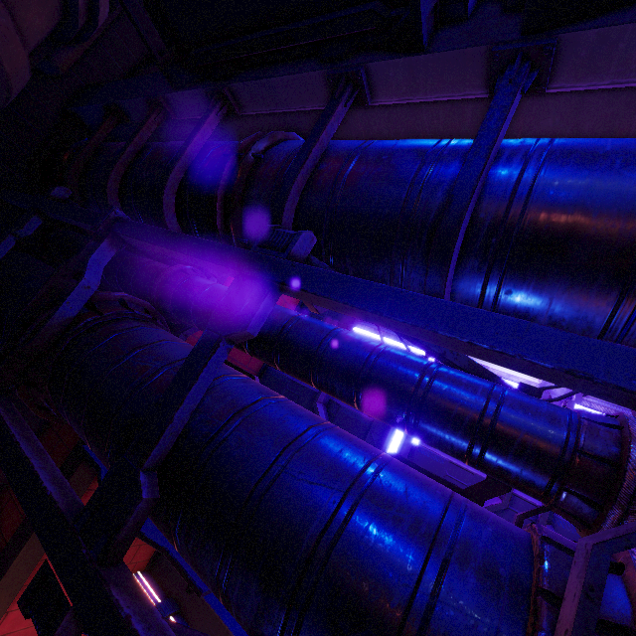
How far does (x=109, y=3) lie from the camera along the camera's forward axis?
19.7 ft

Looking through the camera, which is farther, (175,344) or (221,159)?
(221,159)

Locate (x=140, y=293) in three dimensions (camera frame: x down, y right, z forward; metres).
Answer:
(-0.37, -2.69, 4.83)

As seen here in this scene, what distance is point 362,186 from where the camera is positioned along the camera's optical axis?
107 inches

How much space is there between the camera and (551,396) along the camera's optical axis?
23.2ft

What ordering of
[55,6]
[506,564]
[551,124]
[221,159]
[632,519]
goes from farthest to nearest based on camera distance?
1. [55,6]
2. [221,159]
3. [551,124]
4. [632,519]
5. [506,564]

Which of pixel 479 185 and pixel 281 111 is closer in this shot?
pixel 479 185

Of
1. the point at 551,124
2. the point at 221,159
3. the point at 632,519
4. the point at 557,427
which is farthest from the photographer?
the point at 221,159

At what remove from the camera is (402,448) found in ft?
25.2

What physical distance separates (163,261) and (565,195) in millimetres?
5437

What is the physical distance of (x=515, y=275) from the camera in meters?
2.13

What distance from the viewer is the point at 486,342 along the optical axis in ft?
5.08

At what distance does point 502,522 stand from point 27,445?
3.50m

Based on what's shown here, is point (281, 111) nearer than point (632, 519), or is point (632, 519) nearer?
point (632, 519)

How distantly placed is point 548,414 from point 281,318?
2428 millimetres

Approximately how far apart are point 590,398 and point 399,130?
705cm

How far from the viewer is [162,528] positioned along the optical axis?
2.31 metres

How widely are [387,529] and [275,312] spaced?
2.35 metres

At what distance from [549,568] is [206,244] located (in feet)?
9.91

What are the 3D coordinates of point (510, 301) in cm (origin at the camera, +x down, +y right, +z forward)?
(-11, 135, 223)

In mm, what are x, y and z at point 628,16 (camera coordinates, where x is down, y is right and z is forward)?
(-1893, 1949, 1996)

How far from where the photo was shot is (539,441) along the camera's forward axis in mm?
2105

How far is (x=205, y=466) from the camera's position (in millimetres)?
2123
